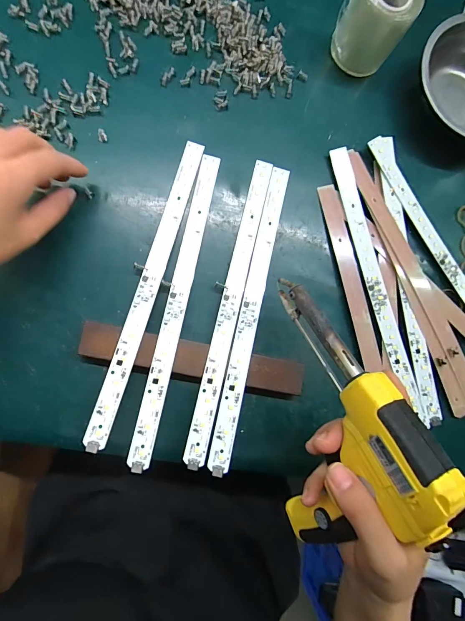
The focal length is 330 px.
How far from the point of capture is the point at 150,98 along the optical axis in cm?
32.4

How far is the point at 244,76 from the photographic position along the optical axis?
0.333 meters

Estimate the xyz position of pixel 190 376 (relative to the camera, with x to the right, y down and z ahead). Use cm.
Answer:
(-3.6, 5.7, 28.8)

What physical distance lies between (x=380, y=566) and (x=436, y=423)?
174 mm

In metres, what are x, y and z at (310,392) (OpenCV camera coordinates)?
(0.074, 0.078, 0.316)

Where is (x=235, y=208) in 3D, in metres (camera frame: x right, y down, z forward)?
(0.003, -0.099, 0.325)

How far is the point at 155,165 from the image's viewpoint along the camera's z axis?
319 millimetres

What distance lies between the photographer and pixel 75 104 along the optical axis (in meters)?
0.309

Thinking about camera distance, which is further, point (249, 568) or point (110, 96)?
point (249, 568)

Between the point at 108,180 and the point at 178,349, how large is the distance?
172 mm

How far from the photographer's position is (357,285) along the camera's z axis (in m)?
0.328

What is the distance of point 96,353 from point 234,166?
0.217 metres

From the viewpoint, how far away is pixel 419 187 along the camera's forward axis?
1.156 feet

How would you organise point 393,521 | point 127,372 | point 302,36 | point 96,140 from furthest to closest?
point 302,36 > point 96,140 > point 127,372 > point 393,521

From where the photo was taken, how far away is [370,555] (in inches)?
7.51

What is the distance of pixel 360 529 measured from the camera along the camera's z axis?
0.633 feet

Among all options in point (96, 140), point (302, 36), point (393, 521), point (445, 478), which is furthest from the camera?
point (302, 36)

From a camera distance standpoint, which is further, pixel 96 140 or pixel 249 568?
pixel 249 568

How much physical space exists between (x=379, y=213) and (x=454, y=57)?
0.187 meters

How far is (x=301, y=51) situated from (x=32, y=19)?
0.856 feet

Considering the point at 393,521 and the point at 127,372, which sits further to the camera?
the point at 127,372

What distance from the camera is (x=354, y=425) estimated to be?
212 mm

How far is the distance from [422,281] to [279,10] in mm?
313
